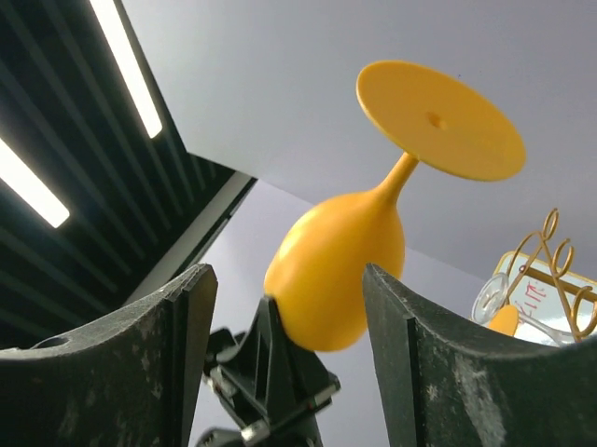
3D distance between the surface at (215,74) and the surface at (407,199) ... 21 inches
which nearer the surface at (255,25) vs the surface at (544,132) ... the surface at (544,132)
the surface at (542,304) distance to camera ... 28 inches
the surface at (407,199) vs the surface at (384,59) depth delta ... 11 inches
